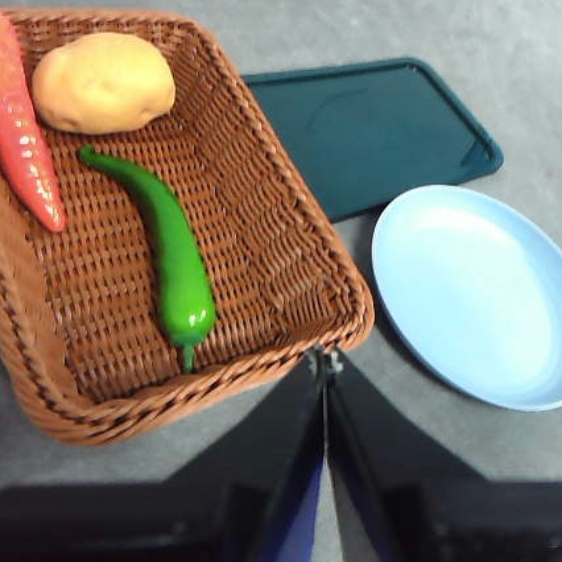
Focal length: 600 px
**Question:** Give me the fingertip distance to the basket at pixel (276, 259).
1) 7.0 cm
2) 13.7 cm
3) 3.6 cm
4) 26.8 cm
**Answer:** 4)

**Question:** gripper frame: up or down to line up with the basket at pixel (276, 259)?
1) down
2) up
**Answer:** 1)

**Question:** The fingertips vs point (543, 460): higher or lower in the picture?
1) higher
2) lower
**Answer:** 1)

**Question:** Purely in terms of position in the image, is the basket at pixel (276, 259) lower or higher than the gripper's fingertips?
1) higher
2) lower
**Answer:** 1)

